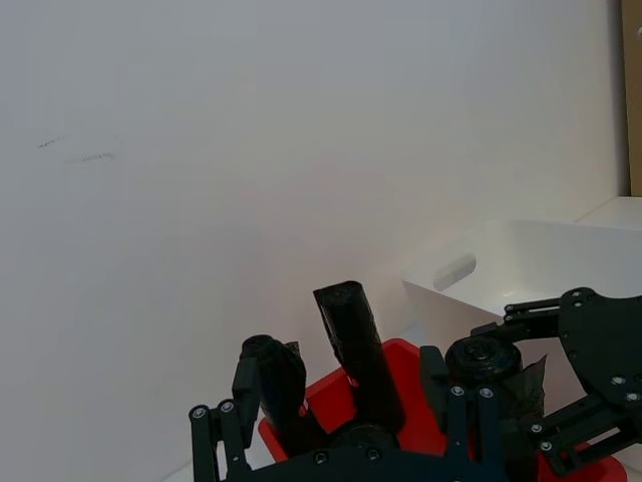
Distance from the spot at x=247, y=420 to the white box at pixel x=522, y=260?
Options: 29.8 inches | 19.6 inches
19.6 inches
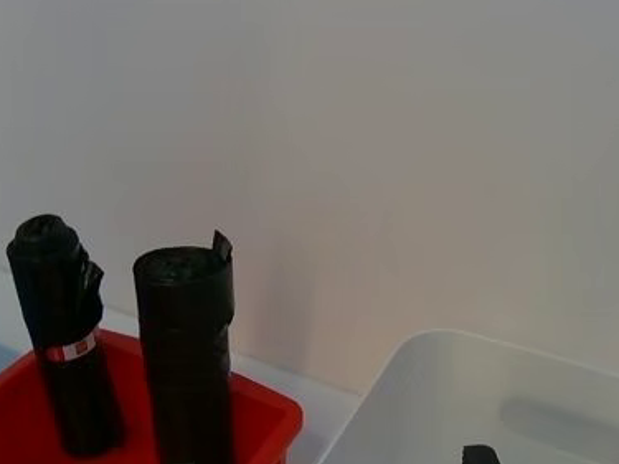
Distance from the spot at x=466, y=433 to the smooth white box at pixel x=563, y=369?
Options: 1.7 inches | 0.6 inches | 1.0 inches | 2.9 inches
2.9 inches
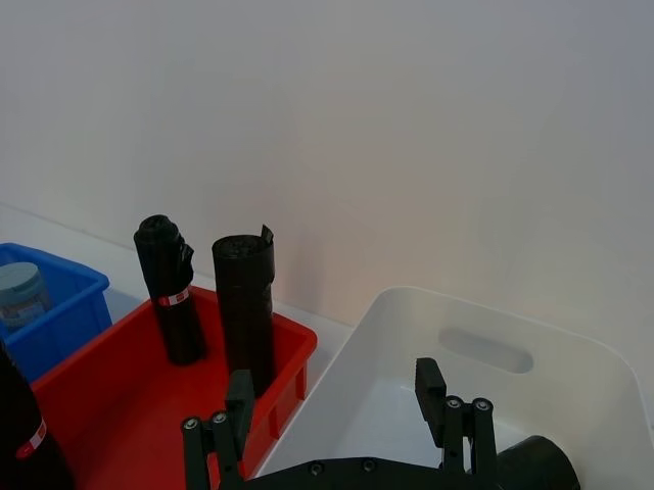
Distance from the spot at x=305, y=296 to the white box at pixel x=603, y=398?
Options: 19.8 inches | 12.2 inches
12.2 inches
